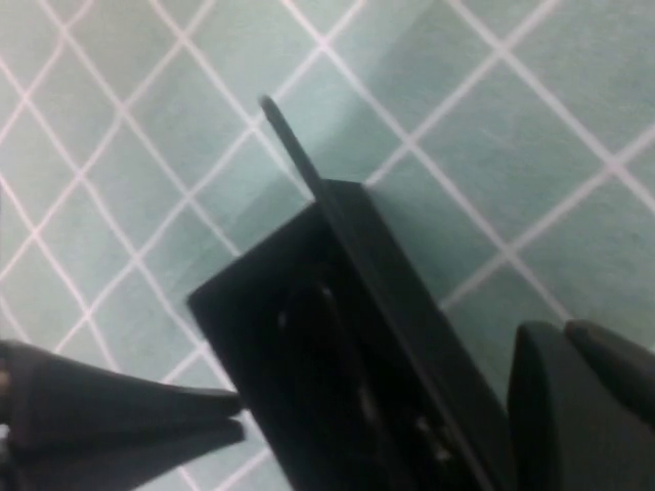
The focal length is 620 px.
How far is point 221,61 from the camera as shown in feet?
0.787

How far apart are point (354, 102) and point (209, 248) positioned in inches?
3.24

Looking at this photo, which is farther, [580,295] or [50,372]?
[580,295]

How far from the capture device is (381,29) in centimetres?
21.1

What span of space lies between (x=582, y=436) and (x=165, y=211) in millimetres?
209

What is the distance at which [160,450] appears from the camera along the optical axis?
0.613 feet

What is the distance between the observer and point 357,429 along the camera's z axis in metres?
0.193

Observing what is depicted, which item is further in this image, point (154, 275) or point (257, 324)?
point (154, 275)

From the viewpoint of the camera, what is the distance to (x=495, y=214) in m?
0.200

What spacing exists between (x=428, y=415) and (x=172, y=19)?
0.180 m

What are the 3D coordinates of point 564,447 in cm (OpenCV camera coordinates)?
(2.9, 2.3, 7.5)

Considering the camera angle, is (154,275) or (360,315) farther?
(154,275)

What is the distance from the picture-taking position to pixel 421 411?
0.188 m

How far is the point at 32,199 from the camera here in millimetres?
291

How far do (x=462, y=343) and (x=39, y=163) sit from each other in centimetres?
20.7

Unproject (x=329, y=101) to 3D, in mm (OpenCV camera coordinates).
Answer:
(1, -56, 221)

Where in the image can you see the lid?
(388, 277)

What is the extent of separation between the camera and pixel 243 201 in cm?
24.0
